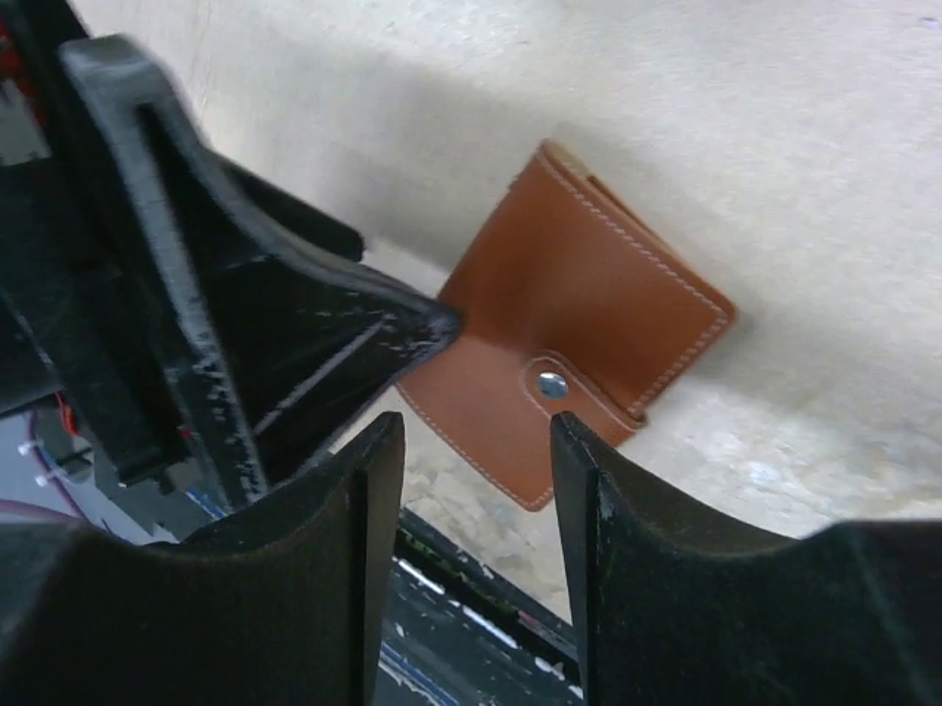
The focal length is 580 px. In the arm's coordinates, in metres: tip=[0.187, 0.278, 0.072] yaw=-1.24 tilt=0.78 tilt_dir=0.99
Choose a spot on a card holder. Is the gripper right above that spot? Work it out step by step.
Card holder: at (582, 331)
Going straight down, the gripper lands at: (539, 380)
Offset right in the picture ~ 0.011 m
Offset up in the picture ~ 0.017 m
Picture right, in the arm's axes = (cos(yaw), sin(yaw)) = (cos(-1.24), sin(-1.24)) = (0.325, -0.946)
Picture up, in the arm's axes = (-sin(yaw), cos(yaw)) = (0.946, 0.325)
Move = offset right * picture right + offset up * picture up = 0.011 * (0.325, -0.946) + 0.017 * (0.946, 0.325) = (0.020, -0.005) m
New position = tip + move = (0.187, 0.278) + (0.020, -0.005) = (0.207, 0.273) m
Distance to move = sqrt(0.020**2 + (-0.005)**2) = 0.021 m
Lined up (within 0.02 m)? 0.021 >= 0.02, so no
